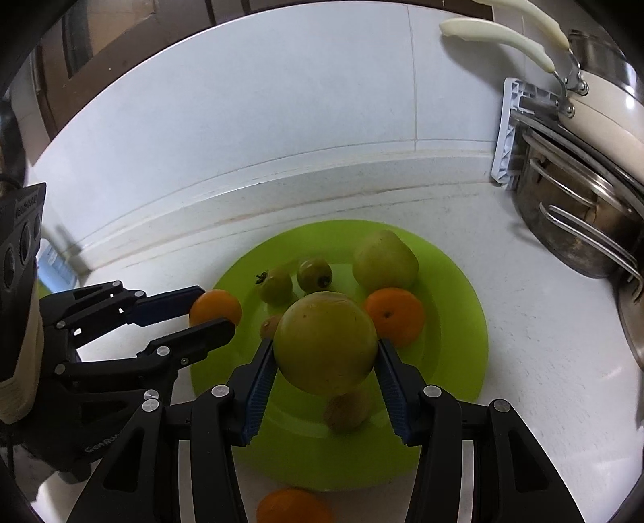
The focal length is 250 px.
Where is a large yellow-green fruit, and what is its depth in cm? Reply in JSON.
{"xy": [326, 342], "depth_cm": 9.3}
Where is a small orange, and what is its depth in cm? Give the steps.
Pixel: (395, 316)
Endpoints: (384, 288), (412, 343)
Span in pixels = sqrt((412 - 384)**2 + (343 - 288)**2) = 62 px
Physical span ~ 3.9 cm
Distance = focal length * physical span / span in pixels = 250 * 3.9 / 62 = 15.7 cm
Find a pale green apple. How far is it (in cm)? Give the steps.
Pixel: (384, 260)
Endpoints: (362, 288), (406, 245)
Span in pixels = sqrt((406 - 362)**2 + (288 - 245)**2) = 62 px
Physical span ~ 4.5 cm
Distance = focal length * physical span / span in pixels = 250 * 4.5 / 62 = 18.1 cm
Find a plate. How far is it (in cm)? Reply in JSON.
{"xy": [455, 362], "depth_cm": 13.9}
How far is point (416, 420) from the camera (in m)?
0.07
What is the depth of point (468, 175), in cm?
28.7
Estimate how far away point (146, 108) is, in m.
0.18
